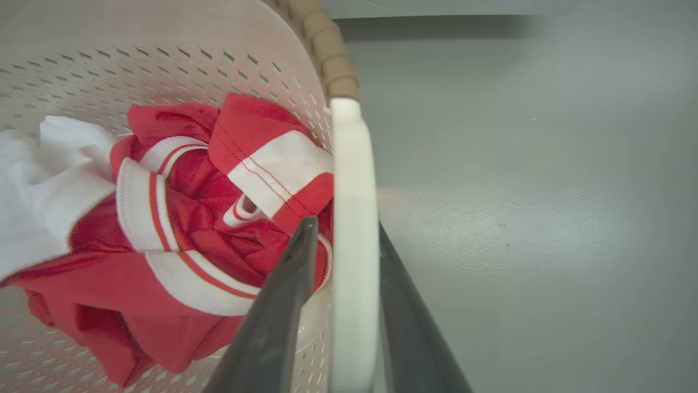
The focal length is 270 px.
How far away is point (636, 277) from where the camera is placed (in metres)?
0.172

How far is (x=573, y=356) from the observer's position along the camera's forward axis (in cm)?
17.6

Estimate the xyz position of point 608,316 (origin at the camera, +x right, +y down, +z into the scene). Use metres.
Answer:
(0.173, 0.066, 0.174)

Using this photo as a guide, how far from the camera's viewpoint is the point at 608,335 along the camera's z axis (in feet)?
0.565

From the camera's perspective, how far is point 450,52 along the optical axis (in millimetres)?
214

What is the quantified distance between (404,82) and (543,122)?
0.355 ft

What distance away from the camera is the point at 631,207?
178 mm

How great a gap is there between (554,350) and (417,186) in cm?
14.5

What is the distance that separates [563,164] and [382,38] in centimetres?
17.1

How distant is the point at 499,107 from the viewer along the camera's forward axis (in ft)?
0.666

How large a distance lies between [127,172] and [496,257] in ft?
0.786

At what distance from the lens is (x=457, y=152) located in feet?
0.674

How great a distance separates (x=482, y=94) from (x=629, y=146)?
107 millimetres

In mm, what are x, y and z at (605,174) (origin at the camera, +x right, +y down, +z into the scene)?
(179, -30, 184)

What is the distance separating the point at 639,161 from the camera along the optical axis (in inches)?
7.09

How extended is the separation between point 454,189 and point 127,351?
24.6 centimetres

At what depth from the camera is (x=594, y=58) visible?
194mm

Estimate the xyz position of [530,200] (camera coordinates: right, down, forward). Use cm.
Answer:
(12.9, -1.3, 19.1)
